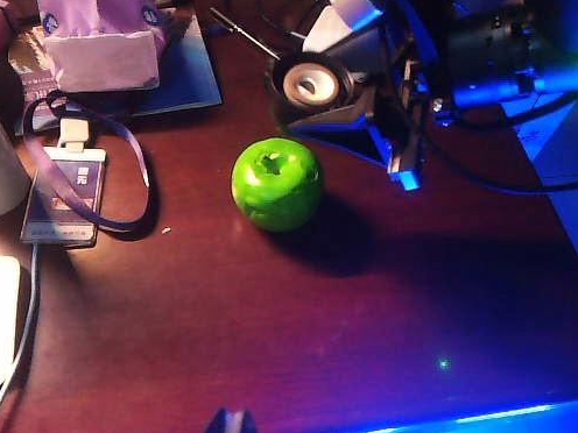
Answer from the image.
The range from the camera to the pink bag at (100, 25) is 48.4 centimetres.
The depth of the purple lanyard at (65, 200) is 47.8 centimetres.
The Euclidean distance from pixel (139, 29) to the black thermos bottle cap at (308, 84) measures 22.9 centimetres.
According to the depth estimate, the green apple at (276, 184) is 43.5 centimetres from the camera.
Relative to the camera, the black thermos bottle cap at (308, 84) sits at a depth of 38.7 centimetres.
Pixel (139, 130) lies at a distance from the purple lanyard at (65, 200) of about 10.8 centimetres.
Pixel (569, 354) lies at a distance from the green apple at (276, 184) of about 28.2 centimetres.
